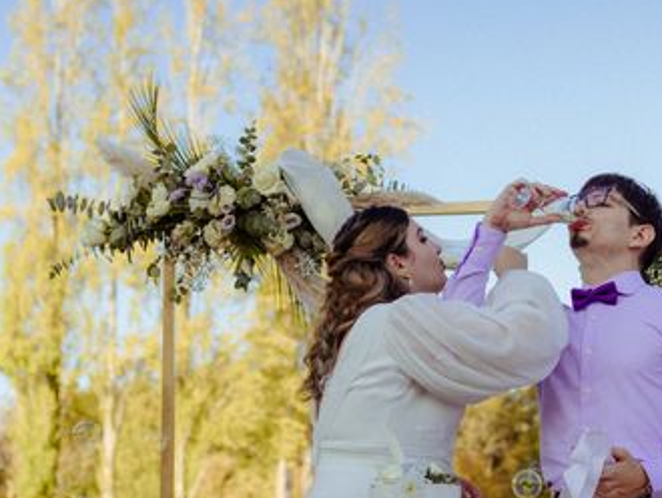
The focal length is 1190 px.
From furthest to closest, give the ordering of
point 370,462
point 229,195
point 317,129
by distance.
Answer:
point 317,129, point 229,195, point 370,462

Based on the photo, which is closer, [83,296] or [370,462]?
[370,462]

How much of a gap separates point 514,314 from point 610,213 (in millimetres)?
525

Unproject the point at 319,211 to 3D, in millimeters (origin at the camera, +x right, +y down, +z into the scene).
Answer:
(-33, -114, 3705)

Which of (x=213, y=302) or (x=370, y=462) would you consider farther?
(x=213, y=302)

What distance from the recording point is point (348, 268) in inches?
113

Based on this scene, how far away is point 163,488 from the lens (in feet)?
12.0

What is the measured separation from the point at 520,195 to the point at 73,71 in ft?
54.4

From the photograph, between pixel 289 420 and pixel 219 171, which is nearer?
pixel 219 171

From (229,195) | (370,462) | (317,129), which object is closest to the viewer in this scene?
(370,462)

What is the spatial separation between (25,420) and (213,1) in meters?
6.90

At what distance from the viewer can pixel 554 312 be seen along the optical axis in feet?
8.05

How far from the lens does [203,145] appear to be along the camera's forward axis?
3.97 meters

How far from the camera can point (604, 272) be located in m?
2.79

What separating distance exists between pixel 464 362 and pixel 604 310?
0.43m

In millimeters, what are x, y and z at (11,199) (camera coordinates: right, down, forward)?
(-4670, -714, 17882)

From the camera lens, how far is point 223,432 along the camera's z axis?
685 inches

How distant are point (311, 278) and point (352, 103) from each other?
13.7 m

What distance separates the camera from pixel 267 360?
17.3m

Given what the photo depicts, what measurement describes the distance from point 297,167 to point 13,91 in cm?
1553

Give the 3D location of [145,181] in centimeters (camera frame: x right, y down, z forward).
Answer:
(-58, -21, 380)

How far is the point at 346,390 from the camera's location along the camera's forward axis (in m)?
2.61

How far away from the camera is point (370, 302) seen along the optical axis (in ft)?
9.22
